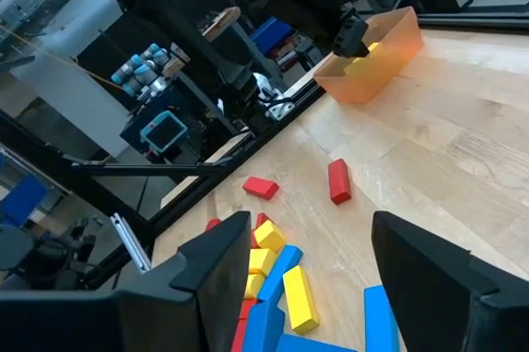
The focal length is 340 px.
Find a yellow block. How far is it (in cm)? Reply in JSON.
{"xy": [303, 313], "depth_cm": 35.2}
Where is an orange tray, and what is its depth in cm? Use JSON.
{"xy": [357, 85], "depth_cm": 58.2}
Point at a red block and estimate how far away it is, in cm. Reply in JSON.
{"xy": [338, 169], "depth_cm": 48.5}
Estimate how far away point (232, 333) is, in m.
0.082
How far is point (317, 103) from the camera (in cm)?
73.5
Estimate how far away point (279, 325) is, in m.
0.370
